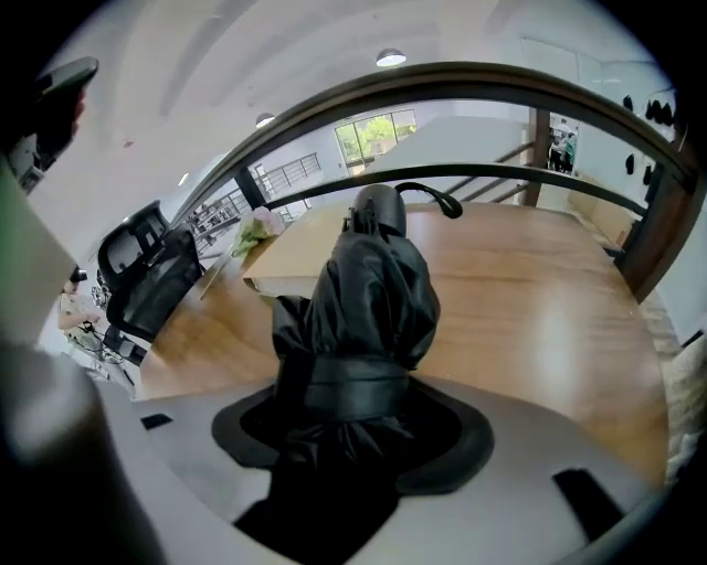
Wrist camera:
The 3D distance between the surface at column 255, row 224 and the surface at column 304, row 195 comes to 19.9cm.
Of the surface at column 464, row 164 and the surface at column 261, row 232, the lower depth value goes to the surface at column 464, row 164.
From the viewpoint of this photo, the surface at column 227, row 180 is 49.5cm away.
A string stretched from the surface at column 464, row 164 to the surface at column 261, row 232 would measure 53.0cm.
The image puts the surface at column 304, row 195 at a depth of 50.6cm.
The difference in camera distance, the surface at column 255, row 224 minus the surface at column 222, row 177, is -7.3cm.
